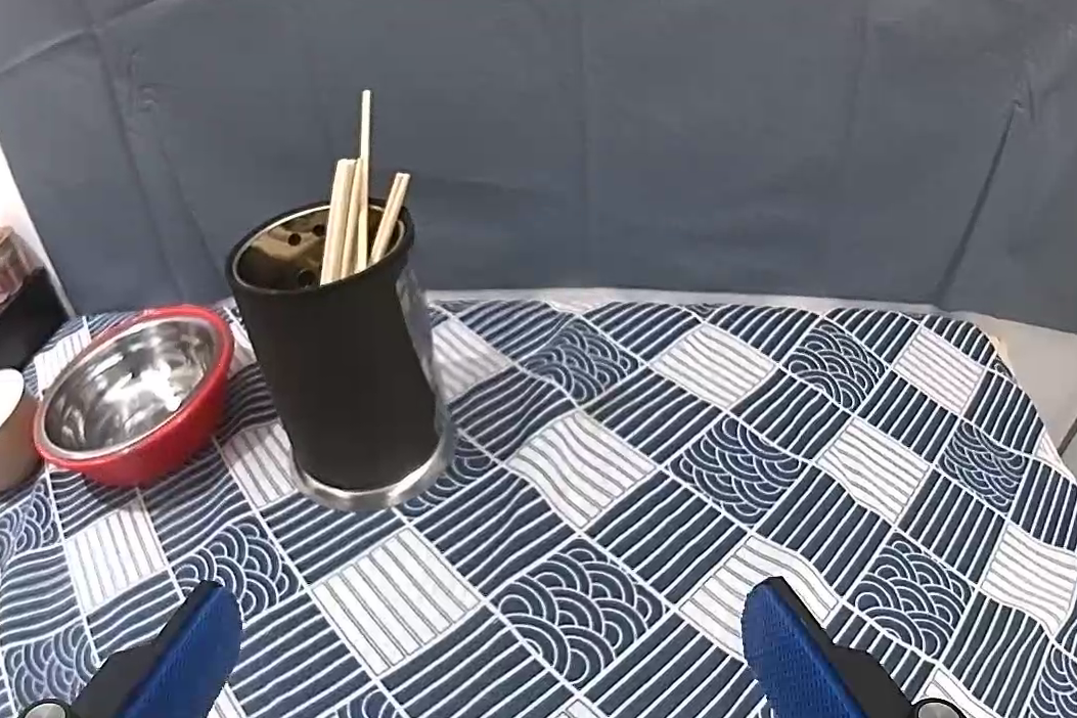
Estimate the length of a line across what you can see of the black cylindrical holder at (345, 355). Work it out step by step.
Actual size ≈ 19.5 cm
Opposite edges: (312, 205), (366, 508)
Size in the image = √((366 - 312)² + (508 - 205)²) = 308 px
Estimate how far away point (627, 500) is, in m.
0.384
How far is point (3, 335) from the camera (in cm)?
53.3
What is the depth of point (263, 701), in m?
0.305
